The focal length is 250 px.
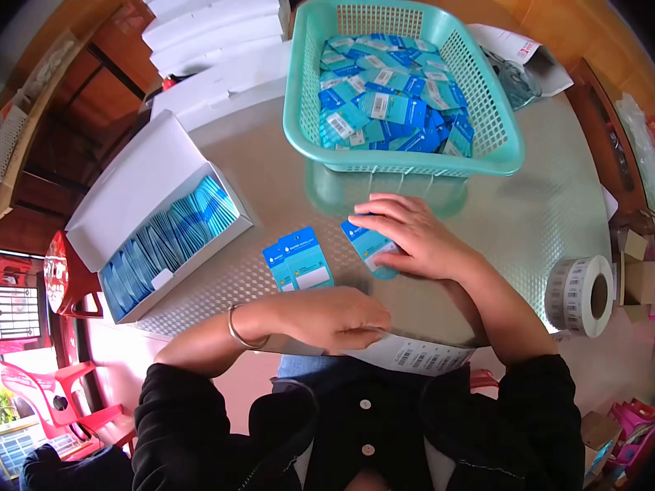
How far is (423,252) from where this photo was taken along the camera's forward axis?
10.69 inches

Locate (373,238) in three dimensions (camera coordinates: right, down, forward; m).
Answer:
(0.059, -0.009, 0.324)

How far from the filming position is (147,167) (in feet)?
0.88

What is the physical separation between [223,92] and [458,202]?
0.43 m

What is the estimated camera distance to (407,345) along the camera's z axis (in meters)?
0.26

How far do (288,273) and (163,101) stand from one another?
378 millimetres

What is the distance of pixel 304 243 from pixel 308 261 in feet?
0.08

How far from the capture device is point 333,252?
1.069ft

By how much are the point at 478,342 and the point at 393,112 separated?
0.37m

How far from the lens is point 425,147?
0.30 m

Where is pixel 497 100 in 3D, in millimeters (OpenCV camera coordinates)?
(240, -205, 249)

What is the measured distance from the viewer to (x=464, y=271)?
0.26 m

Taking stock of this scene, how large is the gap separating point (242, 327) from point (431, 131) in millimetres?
339

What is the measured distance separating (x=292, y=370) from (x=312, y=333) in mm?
218

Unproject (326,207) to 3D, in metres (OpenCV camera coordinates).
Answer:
(-0.002, -0.067, 0.436)

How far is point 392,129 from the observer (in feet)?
1.01

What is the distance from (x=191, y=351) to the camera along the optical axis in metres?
0.24

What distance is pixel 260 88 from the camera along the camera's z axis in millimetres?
317
